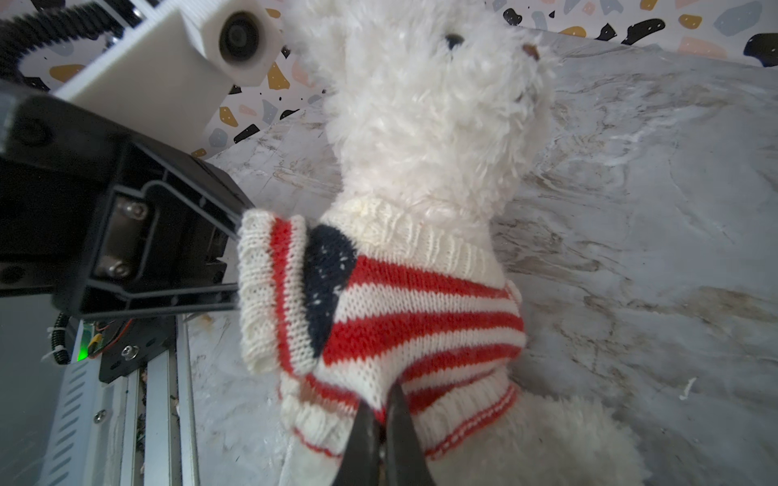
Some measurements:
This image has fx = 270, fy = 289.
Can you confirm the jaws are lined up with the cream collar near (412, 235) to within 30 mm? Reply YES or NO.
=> NO
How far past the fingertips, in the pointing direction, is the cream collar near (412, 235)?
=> about 30 mm
